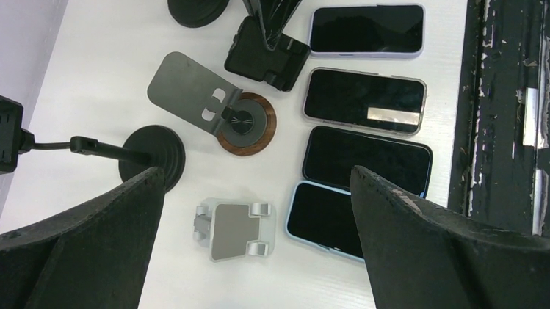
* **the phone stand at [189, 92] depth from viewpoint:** 0.380 m
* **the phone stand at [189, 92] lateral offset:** 0.082 m to the left
